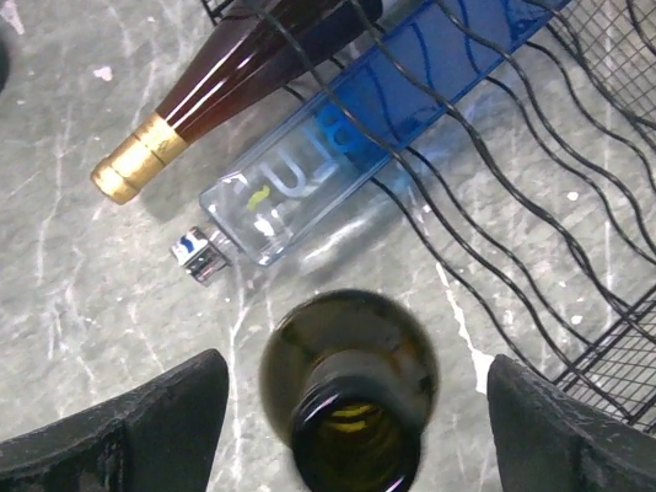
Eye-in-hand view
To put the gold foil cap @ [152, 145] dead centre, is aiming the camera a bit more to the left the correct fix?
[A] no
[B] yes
B
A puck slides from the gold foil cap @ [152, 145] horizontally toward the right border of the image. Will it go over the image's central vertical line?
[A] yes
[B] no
A
